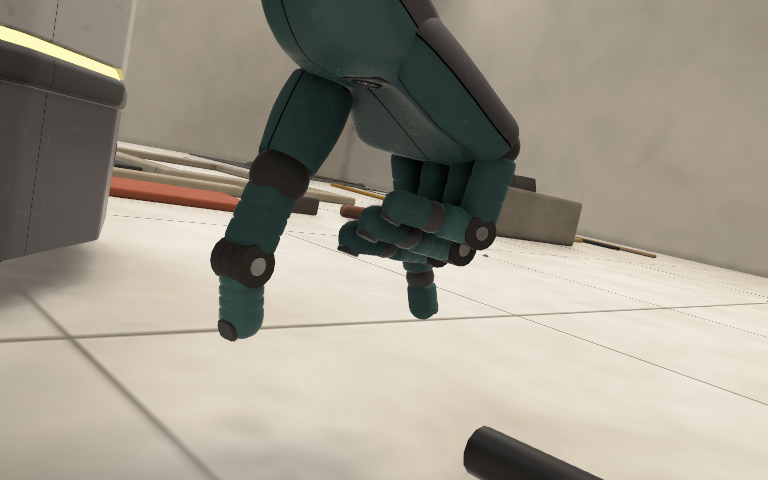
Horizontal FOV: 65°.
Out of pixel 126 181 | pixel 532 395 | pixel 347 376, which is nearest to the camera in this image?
pixel 347 376

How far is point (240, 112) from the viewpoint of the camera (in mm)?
4746

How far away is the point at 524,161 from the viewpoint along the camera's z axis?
4.29 meters

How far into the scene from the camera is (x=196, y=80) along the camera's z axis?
444.1cm

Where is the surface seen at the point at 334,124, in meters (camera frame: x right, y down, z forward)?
(-0.019, -0.044, 0.229)

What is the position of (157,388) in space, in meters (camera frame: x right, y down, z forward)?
(-0.118, 0.078, 0.315)

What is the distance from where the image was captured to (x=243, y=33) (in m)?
4.62

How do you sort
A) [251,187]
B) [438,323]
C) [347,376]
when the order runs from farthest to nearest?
[438,323], [347,376], [251,187]

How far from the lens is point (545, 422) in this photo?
0.38m

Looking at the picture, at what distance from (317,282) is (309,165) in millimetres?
461

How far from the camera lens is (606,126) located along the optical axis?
3.88 metres

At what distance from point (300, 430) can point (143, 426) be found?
73 mm

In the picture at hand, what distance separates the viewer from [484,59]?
4584 mm

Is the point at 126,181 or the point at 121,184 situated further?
the point at 126,181

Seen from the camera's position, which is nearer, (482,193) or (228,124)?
(482,193)

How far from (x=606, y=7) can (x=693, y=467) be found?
4.14 metres

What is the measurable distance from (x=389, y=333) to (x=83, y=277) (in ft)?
0.85

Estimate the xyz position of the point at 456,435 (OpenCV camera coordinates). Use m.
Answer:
(0.040, 0.108, 0.332)

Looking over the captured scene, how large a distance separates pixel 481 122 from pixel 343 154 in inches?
213.54

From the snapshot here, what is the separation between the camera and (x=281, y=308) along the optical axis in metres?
0.53

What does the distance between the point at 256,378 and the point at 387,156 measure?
4.95 meters

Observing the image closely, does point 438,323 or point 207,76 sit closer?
point 438,323

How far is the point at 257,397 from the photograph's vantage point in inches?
12.97
